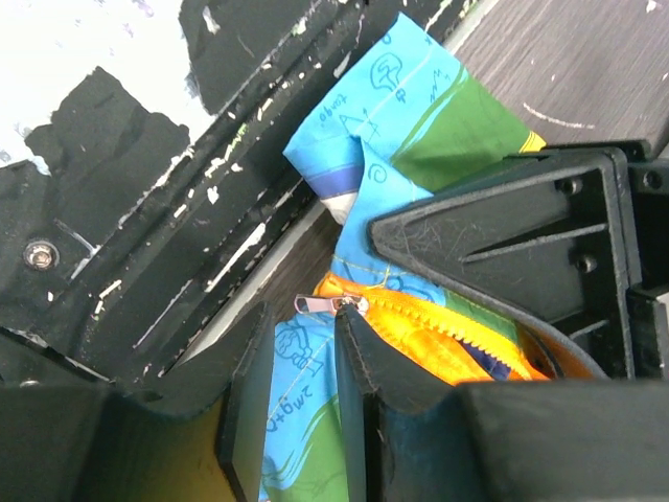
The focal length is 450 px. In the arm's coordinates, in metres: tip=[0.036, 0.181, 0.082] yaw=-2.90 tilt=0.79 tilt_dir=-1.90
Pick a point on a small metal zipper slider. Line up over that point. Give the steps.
Small metal zipper slider: at (308, 303)
Spot straight below the gripper: (227, 263)
Offset right in the picture ≈ 0.017 m
Offset up in the picture ≈ -0.007 m
Picture right, in the arm's axes = (cos(yaw), sin(yaw)) = (cos(-2.90), sin(-2.90)) = (-0.971, -0.239)
Picture up, in the arm's axes = (-sin(yaw), cos(yaw)) = (0.239, -0.971)
Move = offset right * picture right + offset up * picture up = 0.017 * (-0.971, -0.239) + (-0.007) * (0.239, -0.971) = (-0.018, 0.003) m
Goal = tip + move = (0.036, 0.181) + (-0.018, 0.003) = (0.018, 0.184) m
Length of the move = sqrt((-0.018)^2 + 0.003^2) = 0.018 m
Lined up already (within 0.02 m)? 0.018 < 0.02, so yes
